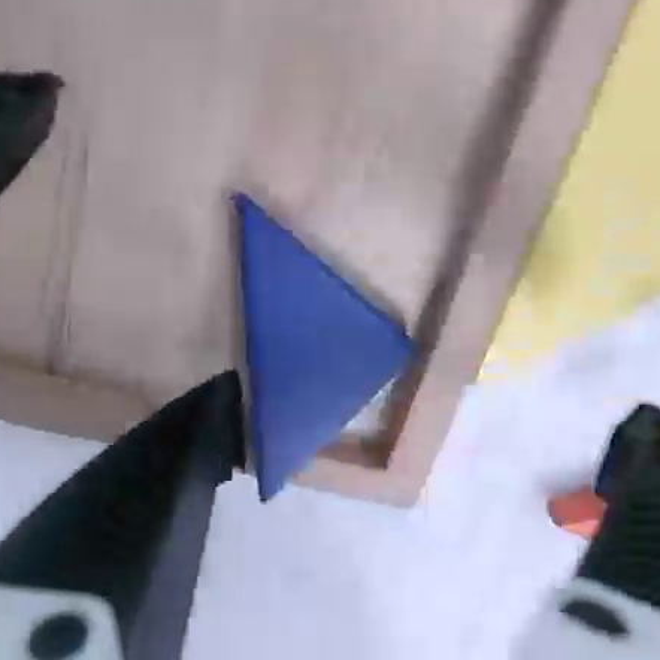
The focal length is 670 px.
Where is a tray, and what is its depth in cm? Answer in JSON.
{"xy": [165, 138], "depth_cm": 12.8}
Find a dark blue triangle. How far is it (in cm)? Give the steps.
Pixel: (306, 339)
Edges: (247, 348), (409, 340)
Apparent span = √((409 − 247)² + (348 − 340)²) = 162 px
Physical span ≈ 3.4 cm
Depth = focal length × physical span / apparent span = 670 × 3.4 / 162 = 14.1 cm
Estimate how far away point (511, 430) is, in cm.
15.7
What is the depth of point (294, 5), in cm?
11.7
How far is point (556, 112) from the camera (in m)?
0.125
